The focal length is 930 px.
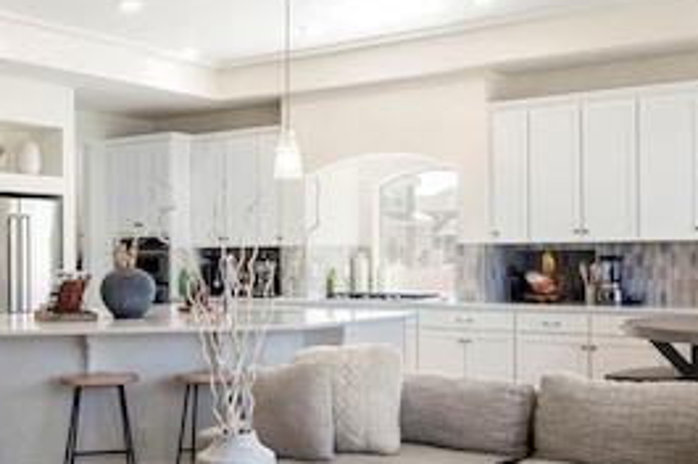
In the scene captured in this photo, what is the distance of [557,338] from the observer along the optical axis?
6.34 m

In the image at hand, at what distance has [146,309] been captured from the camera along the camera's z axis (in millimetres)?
5504

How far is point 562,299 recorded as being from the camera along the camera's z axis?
22.9 feet

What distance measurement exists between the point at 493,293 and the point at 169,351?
9.57 ft

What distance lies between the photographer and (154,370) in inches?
202

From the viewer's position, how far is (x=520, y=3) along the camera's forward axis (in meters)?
6.17

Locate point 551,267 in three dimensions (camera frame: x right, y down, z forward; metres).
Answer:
(1.53, 0.27, 7.02)

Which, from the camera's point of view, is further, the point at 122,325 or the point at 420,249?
the point at 420,249

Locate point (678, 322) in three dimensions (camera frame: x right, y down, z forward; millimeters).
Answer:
(1685, 467, 4779)

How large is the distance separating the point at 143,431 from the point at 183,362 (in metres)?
0.43

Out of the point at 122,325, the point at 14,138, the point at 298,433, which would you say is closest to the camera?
the point at 298,433

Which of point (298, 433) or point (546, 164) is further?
point (546, 164)

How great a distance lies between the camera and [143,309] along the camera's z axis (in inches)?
215

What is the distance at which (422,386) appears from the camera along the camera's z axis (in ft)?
13.1

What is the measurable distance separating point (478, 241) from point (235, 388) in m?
4.87

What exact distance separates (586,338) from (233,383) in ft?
14.4

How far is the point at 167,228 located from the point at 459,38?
3.22 metres

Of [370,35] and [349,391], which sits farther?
[370,35]

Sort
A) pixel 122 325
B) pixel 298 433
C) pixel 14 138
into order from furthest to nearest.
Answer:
pixel 14 138 → pixel 122 325 → pixel 298 433

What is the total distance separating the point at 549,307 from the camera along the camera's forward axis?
21.0 ft

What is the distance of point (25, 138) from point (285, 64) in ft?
7.35

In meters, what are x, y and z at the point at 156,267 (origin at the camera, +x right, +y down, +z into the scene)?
(-1.80, 0.34, 8.68)

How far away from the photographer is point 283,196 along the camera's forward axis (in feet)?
26.7
